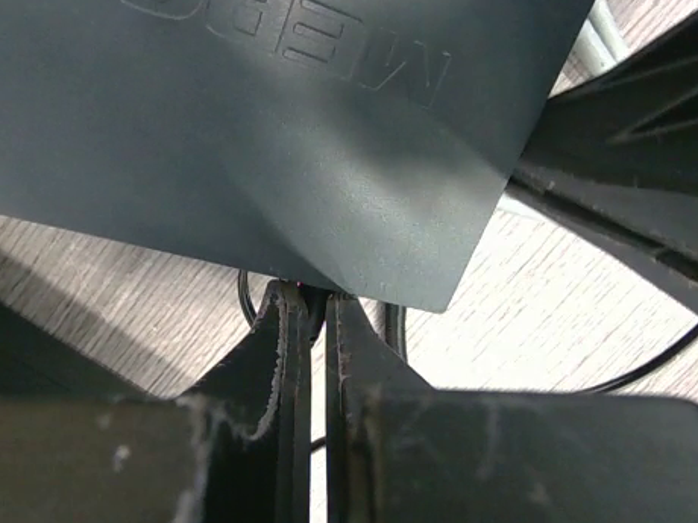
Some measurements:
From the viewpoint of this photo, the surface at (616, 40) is 16.4cm away.
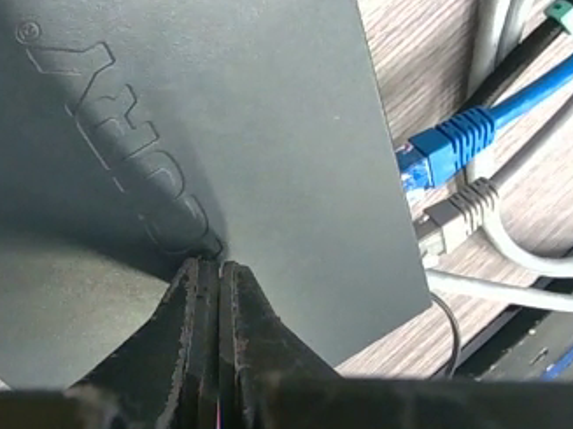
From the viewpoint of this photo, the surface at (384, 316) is 19.2cm away.
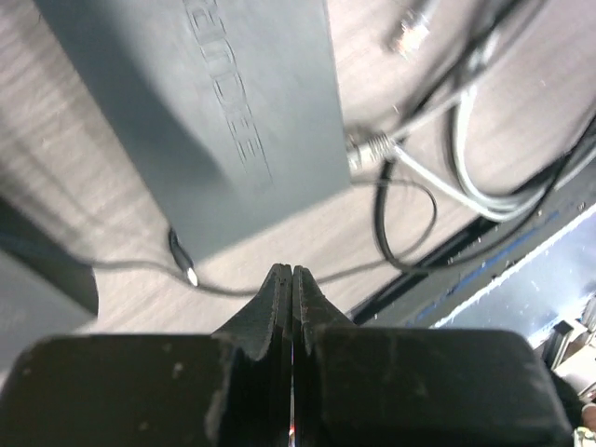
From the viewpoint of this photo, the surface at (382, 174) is 26.2cm away.
